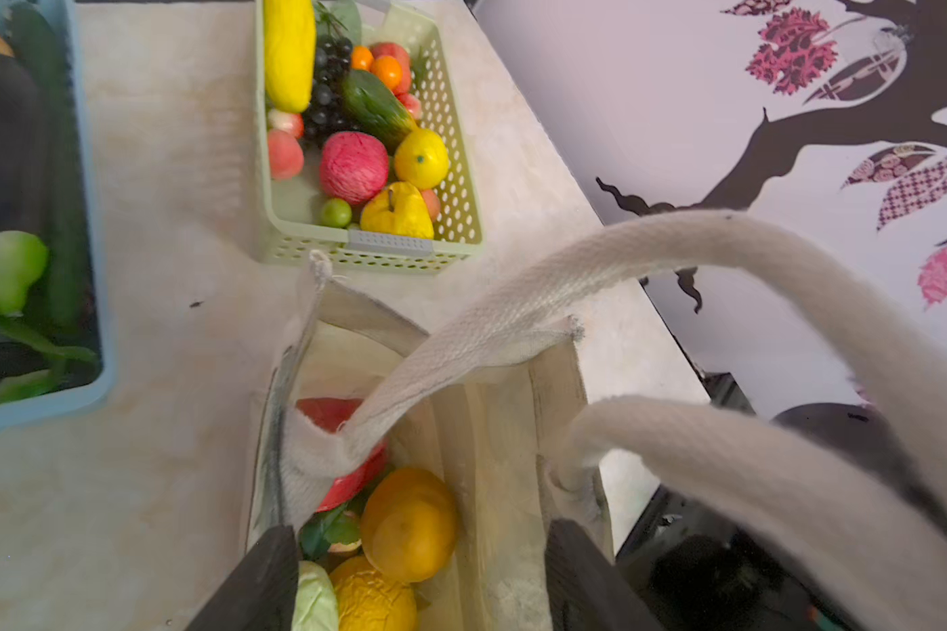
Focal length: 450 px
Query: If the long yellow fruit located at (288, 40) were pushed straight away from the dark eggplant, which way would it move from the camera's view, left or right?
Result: Right.
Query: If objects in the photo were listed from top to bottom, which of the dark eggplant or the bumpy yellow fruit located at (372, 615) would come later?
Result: The bumpy yellow fruit.
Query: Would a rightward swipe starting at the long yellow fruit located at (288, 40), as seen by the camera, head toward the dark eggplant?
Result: No.
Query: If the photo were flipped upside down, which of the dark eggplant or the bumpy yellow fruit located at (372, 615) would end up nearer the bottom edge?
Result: The dark eggplant.
